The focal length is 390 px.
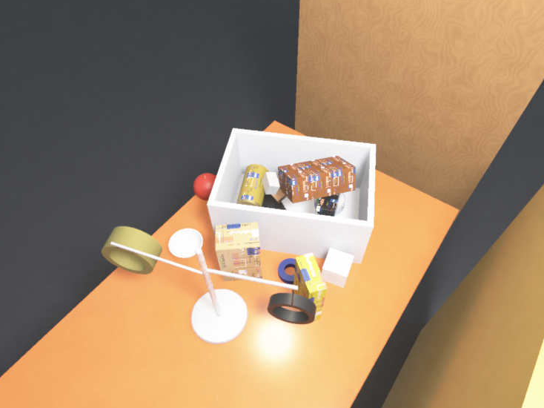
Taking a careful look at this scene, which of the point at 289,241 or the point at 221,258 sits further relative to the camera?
the point at 289,241

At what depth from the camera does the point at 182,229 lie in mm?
1045

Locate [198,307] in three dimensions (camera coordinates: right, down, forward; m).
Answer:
(-0.173, 0.243, 0.929)

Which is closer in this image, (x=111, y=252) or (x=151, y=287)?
(x=111, y=252)

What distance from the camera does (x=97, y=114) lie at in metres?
2.587

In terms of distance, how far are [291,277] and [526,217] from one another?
554 millimetres

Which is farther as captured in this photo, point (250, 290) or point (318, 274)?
point (250, 290)

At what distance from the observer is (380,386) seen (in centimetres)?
157.0

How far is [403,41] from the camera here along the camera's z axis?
103.1 cm

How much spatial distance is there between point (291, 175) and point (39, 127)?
2223 mm

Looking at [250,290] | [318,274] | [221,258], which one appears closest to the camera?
[318,274]

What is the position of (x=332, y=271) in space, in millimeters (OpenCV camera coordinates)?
(142, 160, 928)

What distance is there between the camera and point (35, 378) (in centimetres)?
85.3

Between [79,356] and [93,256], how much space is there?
1168 millimetres

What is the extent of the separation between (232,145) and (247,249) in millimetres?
304

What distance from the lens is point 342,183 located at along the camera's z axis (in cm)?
96.9

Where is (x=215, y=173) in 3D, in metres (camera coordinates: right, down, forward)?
(-0.324, -0.171, 2.264)

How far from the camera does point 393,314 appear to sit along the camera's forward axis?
0.925 meters

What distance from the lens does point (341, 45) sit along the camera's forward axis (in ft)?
3.790

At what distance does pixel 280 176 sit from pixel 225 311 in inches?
13.97

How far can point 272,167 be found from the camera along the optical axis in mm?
1144

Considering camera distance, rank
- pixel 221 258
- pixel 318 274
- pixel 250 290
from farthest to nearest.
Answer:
pixel 250 290, pixel 221 258, pixel 318 274

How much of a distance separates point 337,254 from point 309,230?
98 millimetres
